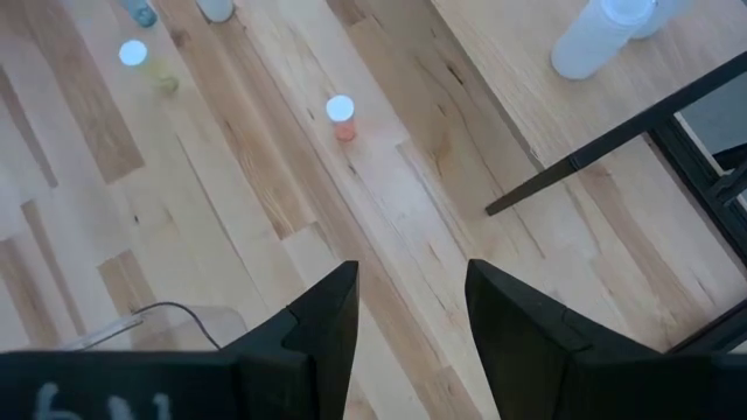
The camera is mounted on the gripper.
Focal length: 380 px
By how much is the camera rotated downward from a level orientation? 80 deg
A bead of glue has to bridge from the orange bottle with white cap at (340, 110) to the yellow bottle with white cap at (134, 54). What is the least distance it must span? 18.0 cm
